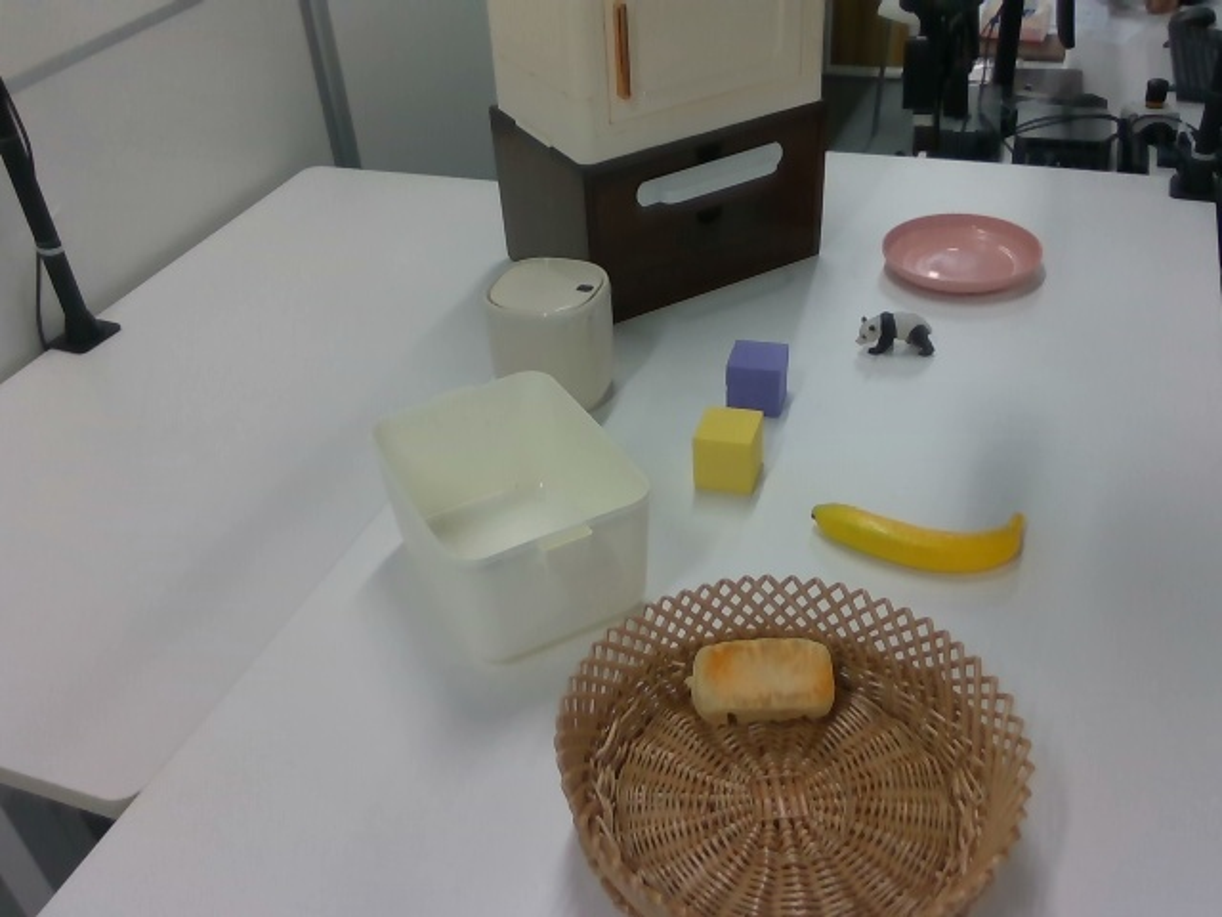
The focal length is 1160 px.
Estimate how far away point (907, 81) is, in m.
0.990
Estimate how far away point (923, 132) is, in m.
1.025
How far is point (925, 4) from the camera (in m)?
0.982
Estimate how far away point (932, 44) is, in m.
0.967
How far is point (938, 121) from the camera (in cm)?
101.9
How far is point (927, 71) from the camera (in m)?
0.979
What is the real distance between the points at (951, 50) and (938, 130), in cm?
6.7
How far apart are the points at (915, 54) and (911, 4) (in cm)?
4.9
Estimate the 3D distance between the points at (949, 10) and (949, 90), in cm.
12.3
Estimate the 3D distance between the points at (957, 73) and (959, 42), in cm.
8.1
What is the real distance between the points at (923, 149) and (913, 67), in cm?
8.2
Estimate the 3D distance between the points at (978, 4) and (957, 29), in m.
0.040
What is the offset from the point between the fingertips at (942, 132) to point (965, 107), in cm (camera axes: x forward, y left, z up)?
2.1, -2.8, 2.9
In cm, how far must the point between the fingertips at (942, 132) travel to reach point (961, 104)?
4.6
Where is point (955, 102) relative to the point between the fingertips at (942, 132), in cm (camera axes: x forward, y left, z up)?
2.3, -1.9, 3.5
